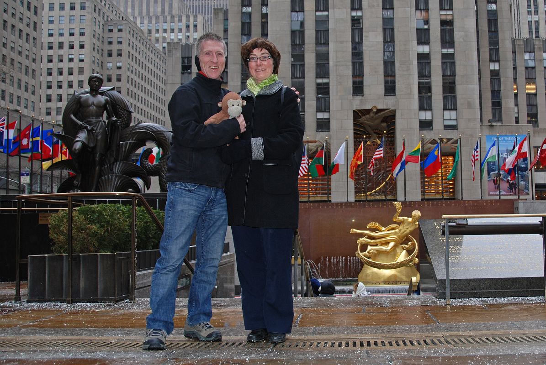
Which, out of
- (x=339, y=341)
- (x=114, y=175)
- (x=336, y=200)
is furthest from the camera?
(x=336, y=200)

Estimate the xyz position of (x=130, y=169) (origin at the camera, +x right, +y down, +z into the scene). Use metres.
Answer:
(-4.13, -0.39, 14.84)

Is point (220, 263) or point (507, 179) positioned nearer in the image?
point (220, 263)

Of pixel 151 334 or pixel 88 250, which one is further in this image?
pixel 88 250

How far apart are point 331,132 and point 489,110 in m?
26.8

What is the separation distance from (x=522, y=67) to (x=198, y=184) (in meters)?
76.9

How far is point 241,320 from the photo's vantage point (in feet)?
15.0

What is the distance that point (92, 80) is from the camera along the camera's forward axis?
13.2 metres

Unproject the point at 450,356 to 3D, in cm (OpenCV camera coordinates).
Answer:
(106, 103, 304)

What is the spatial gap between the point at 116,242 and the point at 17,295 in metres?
1.29

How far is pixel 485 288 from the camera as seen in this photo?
5559 mm

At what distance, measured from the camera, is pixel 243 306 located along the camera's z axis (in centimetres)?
386

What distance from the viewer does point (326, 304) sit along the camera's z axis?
5398mm

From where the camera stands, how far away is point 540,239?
6.26 meters

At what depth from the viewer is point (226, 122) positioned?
3.76 meters

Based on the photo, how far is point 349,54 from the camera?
44.5 metres

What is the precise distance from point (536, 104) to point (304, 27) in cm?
4219

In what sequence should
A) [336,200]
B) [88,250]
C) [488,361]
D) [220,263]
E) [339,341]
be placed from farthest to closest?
[336,200] > [220,263] > [88,250] > [339,341] > [488,361]

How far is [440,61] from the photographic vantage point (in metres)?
46.0

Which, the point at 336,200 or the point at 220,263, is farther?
the point at 336,200

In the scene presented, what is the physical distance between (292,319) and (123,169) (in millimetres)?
11886

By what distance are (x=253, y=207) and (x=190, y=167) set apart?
1.85ft

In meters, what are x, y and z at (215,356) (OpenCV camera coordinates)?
(-0.36, 1.09, 3.21)
